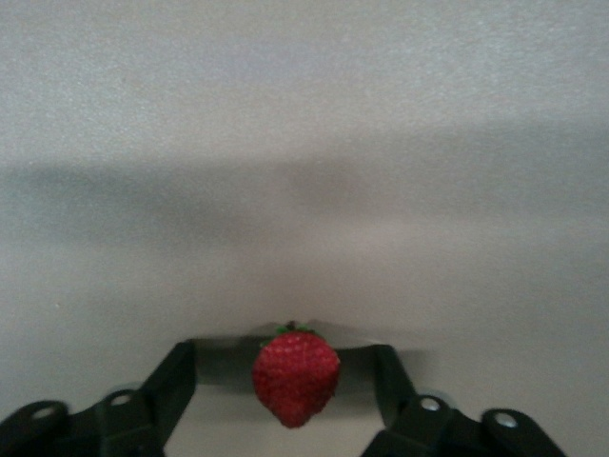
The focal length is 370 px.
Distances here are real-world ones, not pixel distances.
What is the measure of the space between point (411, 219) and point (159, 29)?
4.10 inches

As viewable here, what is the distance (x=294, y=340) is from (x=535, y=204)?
9.6 centimetres

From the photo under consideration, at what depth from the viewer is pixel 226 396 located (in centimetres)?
15.3

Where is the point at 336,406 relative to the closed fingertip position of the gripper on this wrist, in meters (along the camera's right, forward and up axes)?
(0.022, -0.013, -0.009)

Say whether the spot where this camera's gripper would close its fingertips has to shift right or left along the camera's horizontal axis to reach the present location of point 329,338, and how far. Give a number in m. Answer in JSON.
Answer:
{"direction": "right", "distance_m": 0.019}

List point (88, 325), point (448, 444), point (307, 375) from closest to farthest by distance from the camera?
1. point (448, 444)
2. point (307, 375)
3. point (88, 325)

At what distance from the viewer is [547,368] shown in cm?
14.3

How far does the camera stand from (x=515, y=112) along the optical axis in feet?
0.390

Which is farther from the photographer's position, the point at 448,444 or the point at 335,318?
the point at 335,318

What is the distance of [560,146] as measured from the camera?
0.397 feet

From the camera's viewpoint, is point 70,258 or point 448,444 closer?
point 448,444

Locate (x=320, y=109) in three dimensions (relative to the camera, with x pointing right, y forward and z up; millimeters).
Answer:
(4, 121, 41)

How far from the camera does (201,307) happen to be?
0.468 ft

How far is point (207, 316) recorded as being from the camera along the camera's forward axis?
143 mm

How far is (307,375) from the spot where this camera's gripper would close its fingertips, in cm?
4.1

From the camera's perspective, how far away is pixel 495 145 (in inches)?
4.80

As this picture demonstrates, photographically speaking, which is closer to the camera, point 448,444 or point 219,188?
point 448,444

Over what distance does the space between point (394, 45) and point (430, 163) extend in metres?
0.039

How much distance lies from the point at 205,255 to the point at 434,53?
0.104 metres

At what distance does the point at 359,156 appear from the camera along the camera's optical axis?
12.5cm

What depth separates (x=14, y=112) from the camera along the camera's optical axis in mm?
126

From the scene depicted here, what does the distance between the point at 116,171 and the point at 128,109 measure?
0.022 metres

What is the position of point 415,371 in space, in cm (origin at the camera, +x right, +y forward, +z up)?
(4.3, 14.5, -5.5)

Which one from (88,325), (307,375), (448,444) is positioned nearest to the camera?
(448,444)

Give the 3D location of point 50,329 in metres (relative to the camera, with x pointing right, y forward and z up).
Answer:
(-0.104, 0.148, -0.039)

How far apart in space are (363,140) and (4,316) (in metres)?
0.157

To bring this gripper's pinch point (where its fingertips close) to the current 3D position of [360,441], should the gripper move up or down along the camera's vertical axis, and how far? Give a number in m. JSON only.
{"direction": "down", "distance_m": 0.026}
